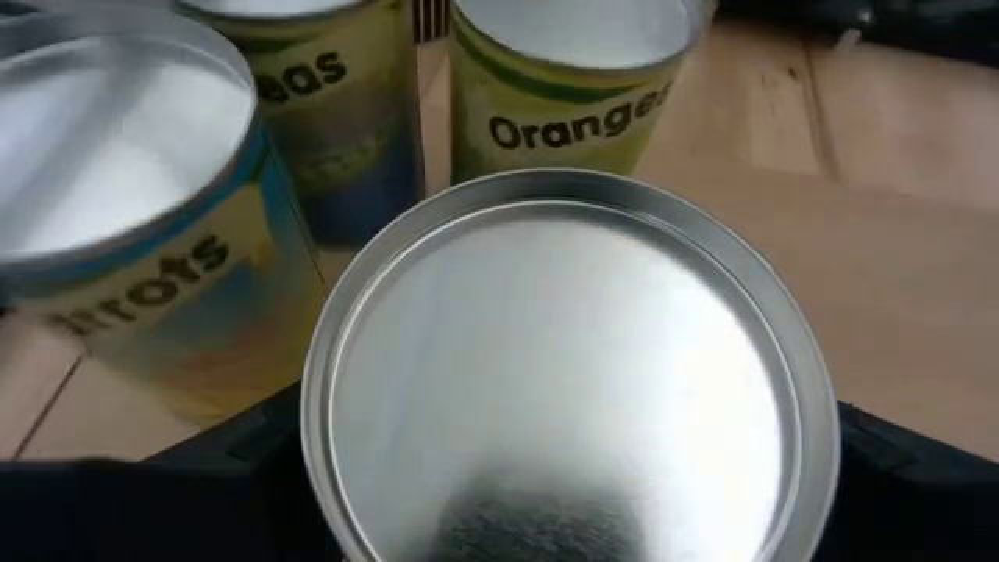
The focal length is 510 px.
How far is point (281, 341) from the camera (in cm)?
13.7
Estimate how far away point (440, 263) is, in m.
0.086
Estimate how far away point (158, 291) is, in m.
0.096
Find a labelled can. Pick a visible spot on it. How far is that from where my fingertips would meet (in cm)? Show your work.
Where the fingertips would meet: pixel (550, 374), depth ≈ 11.0 cm
Labelled can: pixel (564, 63), depth ≈ 11.7 cm
Forward = object depth − fingertip depth = 11.7 − 11.0 = 0.7 cm
Right of the fingertips ≈ 0.4 cm
Down from the fingertips ≈ -7.1 cm
Distance = √(forward² + right² + down²) = √(0.7² + 0.4² + (-7.1)²) = 7.1 cm
